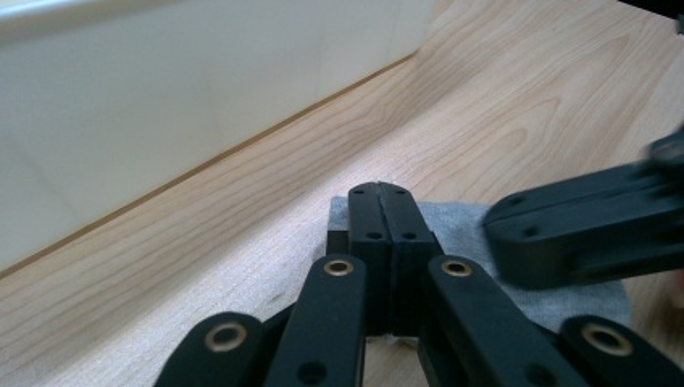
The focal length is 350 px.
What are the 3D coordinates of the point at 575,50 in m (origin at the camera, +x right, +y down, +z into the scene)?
(0.179, -0.110, 0.267)

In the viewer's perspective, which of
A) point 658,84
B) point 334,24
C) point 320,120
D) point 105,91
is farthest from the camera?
point 658,84

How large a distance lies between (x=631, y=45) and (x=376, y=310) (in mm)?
340

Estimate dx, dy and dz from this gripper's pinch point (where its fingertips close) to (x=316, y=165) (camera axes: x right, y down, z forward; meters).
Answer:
(-0.021, -0.021, 0.049)

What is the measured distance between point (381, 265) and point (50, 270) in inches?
4.56

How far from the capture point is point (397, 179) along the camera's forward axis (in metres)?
0.162

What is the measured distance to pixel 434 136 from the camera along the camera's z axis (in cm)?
18.4

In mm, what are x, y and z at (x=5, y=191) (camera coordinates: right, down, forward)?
(-94, -1, 97)

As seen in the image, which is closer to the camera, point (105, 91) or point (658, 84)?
point (105, 91)

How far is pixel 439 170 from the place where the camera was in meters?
0.168

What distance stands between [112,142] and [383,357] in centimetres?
11.0

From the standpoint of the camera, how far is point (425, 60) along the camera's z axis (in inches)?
9.22

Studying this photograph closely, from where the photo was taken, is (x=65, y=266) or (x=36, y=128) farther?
(x=65, y=266)

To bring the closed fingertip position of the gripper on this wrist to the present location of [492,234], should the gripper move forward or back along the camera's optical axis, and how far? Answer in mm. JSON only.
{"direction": "back", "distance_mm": 23}

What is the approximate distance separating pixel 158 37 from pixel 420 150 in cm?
12.1

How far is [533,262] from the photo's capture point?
0.085m

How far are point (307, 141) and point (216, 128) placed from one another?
4.5 cm

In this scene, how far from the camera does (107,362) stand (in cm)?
10.2

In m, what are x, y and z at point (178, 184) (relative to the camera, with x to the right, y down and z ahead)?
(-0.069, -0.004, 0.147)

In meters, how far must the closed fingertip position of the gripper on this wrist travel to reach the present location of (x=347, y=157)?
0.060

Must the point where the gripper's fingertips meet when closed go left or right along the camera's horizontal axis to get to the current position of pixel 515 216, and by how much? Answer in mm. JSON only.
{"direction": "right", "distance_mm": 35}

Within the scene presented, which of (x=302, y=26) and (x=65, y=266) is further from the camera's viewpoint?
(x=302, y=26)

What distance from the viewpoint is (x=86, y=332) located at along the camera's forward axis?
10.7 centimetres

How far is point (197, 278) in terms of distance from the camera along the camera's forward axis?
0.122 meters

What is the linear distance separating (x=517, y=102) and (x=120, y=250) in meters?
0.220

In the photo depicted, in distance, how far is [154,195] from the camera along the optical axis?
142mm

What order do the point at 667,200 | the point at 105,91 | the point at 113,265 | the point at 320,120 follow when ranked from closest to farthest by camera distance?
the point at 667,200 → the point at 105,91 → the point at 113,265 → the point at 320,120
